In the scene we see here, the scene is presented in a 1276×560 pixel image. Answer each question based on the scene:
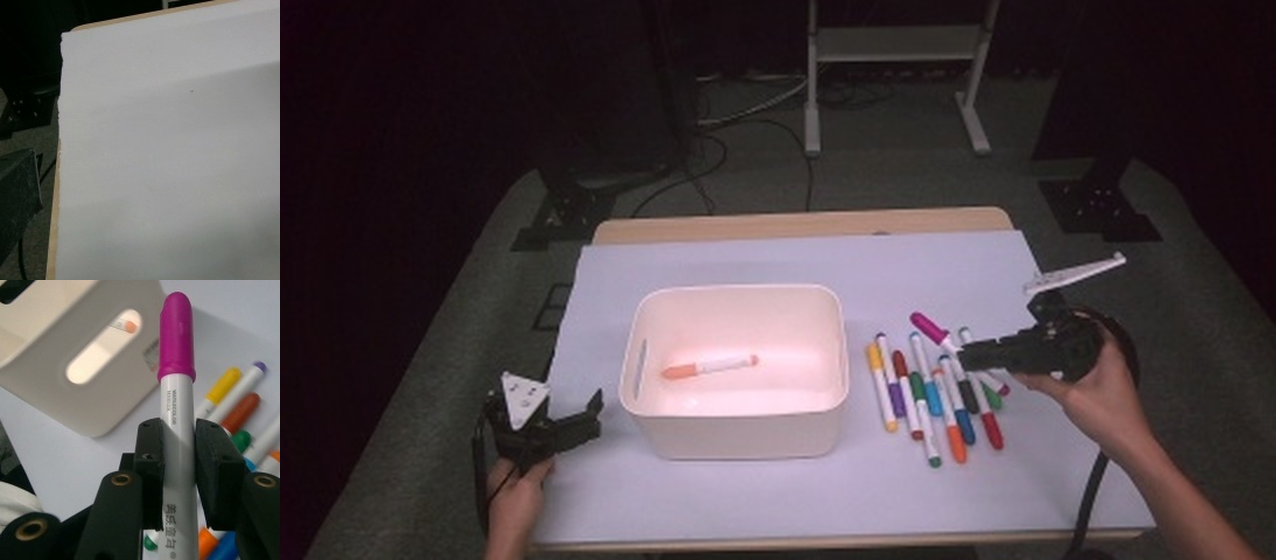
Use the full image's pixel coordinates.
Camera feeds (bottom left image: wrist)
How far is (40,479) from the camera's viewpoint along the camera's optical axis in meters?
0.321

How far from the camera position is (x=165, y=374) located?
0.119 metres

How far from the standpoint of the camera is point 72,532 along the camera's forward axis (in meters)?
0.062

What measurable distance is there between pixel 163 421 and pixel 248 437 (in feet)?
0.492

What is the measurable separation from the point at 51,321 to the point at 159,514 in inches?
6.33

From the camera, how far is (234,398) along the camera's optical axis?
0.244 metres

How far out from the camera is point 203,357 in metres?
0.298

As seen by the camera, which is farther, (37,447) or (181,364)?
(37,447)

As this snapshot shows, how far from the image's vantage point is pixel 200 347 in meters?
0.308

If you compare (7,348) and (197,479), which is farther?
(7,348)

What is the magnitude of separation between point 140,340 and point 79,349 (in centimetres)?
6.2

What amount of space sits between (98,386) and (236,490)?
0.192 m

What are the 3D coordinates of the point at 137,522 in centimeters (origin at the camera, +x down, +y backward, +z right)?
(2.2, -5.4, -0.1)

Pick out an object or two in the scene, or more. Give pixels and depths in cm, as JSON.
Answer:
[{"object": "white marker", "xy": [177, 425], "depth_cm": 9.7}, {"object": "magenta cap", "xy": [175, 335], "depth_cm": 12.8}]

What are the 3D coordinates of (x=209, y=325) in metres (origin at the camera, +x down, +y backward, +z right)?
(-0.119, -0.317, 0.088)

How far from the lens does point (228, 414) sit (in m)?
0.241

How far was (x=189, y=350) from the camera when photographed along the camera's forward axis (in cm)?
12.5

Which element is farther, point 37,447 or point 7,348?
point 7,348
